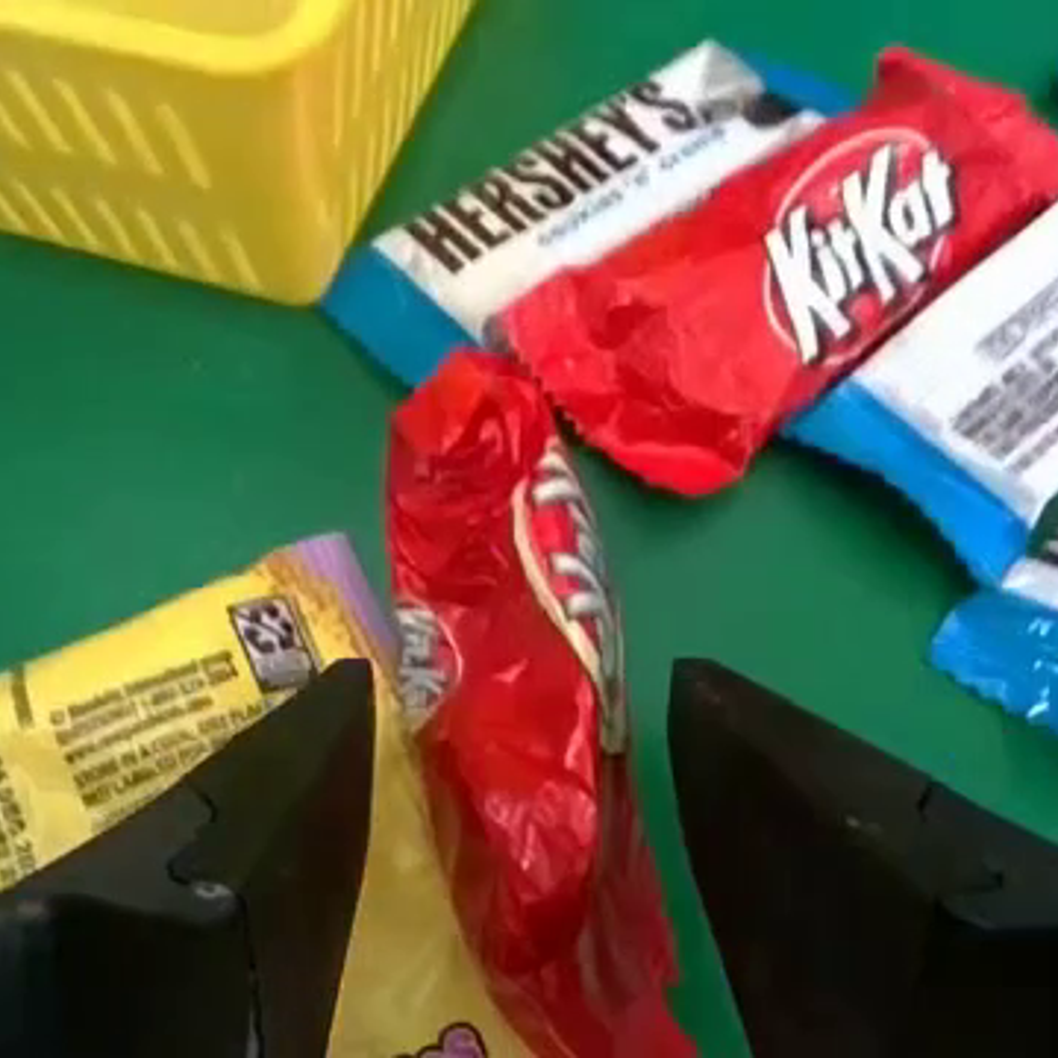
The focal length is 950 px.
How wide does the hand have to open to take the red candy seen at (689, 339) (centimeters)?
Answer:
~3.2 cm
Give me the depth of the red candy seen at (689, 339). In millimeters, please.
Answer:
~128 mm
